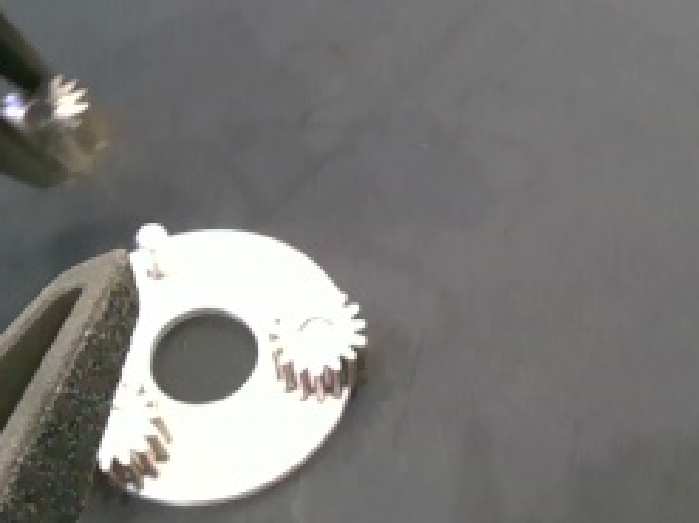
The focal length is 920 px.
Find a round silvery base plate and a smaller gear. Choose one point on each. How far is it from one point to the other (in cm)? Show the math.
Round silvery base plate: at (236, 275), depth ≈ 43.8 cm
Smaller gear: at (137, 436), depth ≈ 37.8 cm
Gap across the image ≈ 7.5 cm
Depth gap = 43.8 − 37.8 = 6.0 cm
Straight-line distance = √(gap across the image² + depth gap²) = √(7.5² + 6.0²) = 9.6 cm
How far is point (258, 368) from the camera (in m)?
0.413
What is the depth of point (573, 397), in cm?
42.1
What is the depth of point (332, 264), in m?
0.455
